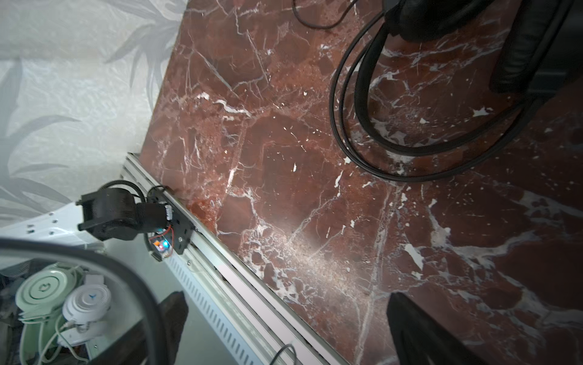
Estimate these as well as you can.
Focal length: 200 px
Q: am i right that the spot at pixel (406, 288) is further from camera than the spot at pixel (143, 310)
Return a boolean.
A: True
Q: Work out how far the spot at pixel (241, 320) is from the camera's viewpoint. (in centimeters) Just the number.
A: 34.9
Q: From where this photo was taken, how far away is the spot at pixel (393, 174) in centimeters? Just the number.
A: 24.7
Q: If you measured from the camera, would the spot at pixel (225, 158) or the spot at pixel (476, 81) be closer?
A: spot at pixel (476, 81)
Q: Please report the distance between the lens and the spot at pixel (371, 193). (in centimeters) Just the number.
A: 26.4
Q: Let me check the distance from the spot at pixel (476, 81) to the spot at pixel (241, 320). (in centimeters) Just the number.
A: 44.4
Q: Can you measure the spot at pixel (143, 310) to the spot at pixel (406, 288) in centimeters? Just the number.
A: 26.0
